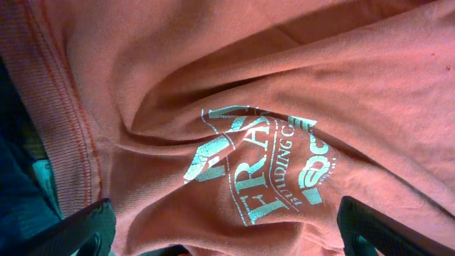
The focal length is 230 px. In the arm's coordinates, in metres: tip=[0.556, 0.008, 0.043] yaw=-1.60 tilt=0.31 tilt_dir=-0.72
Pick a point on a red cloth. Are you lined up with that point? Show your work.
Red cloth: at (190, 95)
Where the gripper would land: (211, 168)
Offset right in the image ≈ -0.011 m
Offset up in the image ≈ 0.044 m
Image right, in the arm's axes = (cos(yaw), sin(yaw)) = (cos(-1.60), sin(-1.60)) = (-0.029, -1.000)
Image up, in the arm's axes = (-sin(yaw), cos(yaw)) = (1.000, -0.029)
Move = offset right · image right + offset up · image up = -0.011 · (-0.029, -1.000) + 0.044 · (1.000, -0.029) = (0.044, 0.010) m
New position = tip + move = (0.556, 0.008) + (0.044, 0.010) = (0.600, 0.018) m
Distance to move = √(0.044² + 0.010²) = 0.045 m
Lined up (within 0.02 m)? 0.045 ≥ 0.02, so no
